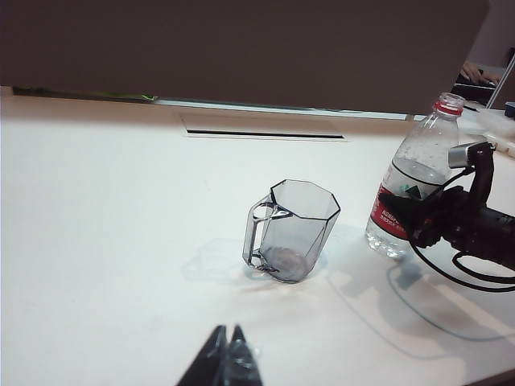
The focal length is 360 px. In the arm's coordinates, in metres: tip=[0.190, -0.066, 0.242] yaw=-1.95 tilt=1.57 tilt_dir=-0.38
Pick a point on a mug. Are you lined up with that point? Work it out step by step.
Mug: at (308, 208)
Spot straight below the gripper: below the image
Error right in the image ≈ 0.086 m
Error up in the image ≈ 0.312 m
Image right, in the arm's axes = (cos(yaw), sin(yaw)) = (cos(-1.95), sin(-1.95)) = (-0.370, -0.929)
Image up, in the arm's axes = (-sin(yaw), cos(yaw)) = (0.929, -0.370)
Move = error right × image right + error up × image up = 0.086 × (-0.370, -0.929) + 0.312 × (0.929, -0.370) = (0.258, -0.195) m
Target = tip + move = (0.190, -0.066) + (0.258, -0.195) = (0.448, -0.261) m
Length of the move = √(0.258² + (-0.195)²) = 0.323 m
Lined up (within 0.02 m)? 0.323 ≥ 0.02, so no
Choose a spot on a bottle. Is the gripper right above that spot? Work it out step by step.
Bottle: at (419, 169)
Spot straight below the gripper: below the image
Error right in the image ≈ 0.218 m
Error up in the image ≈ 0.350 m
Image right, in the arm's axes = (cos(yaw), sin(yaw)) = (cos(-1.95), sin(-1.95)) = (-0.370, -0.929)
Image up, in the arm's axes = (-sin(yaw), cos(yaw)) = (0.929, -0.370)
Move = error right × image right + error up × image up = 0.218 × (-0.370, -0.929) + 0.350 × (0.929, -0.370) = (0.244, -0.332) m
Target = tip + move = (0.190, -0.066) + (0.244, -0.332) = (0.434, -0.398) m
Length of the move = √(0.244² + (-0.332)²) = 0.412 m
Lined up (within 0.02 m)? 0.412 ≥ 0.02, so no
